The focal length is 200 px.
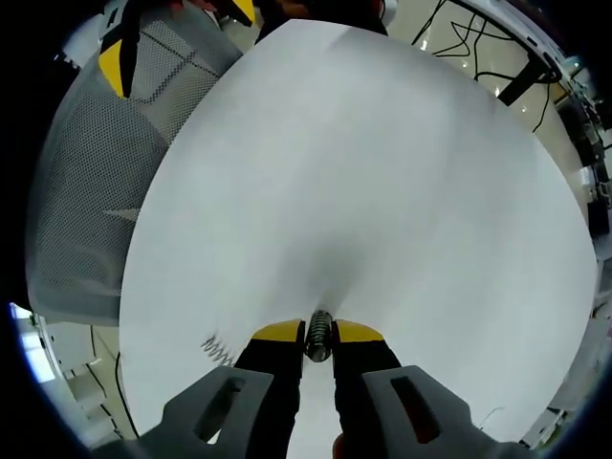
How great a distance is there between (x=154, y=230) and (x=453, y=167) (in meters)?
0.309

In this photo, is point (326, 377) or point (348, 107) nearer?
point (326, 377)

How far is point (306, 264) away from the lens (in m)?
0.154

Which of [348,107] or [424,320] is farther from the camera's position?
[348,107]

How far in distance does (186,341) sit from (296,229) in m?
0.160

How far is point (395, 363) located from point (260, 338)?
2.34 inches

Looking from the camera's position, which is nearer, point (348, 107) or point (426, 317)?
point (426, 317)

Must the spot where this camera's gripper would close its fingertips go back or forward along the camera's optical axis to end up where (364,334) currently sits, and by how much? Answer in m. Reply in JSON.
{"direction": "back", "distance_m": 0.038}

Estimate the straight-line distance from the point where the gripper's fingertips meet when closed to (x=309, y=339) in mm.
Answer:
27

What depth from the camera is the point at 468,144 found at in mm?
155

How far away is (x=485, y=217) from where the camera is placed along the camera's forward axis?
0.147m

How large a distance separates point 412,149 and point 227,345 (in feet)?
0.802

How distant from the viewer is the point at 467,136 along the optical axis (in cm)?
15.6

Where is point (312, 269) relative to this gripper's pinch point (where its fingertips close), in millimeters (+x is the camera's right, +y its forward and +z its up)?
(-5, 28, 35)

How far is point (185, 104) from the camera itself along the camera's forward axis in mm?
183

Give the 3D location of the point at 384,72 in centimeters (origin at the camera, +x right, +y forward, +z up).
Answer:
(8.3, 16.8, 18.7)

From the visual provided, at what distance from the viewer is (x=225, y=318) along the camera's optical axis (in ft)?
0.502

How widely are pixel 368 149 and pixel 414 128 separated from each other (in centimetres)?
5.8

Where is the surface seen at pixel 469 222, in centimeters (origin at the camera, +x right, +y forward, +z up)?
(14.5, 14.8, 1.1)

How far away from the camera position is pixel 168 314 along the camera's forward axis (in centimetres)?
15.7

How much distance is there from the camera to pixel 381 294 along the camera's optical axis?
14.8 centimetres

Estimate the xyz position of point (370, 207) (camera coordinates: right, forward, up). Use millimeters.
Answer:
(45, 155, 20)

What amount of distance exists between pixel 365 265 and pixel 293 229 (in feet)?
0.205

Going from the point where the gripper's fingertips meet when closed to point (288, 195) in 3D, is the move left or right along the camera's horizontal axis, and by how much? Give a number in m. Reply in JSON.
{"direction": "left", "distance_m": 0.024}

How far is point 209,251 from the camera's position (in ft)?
0.523
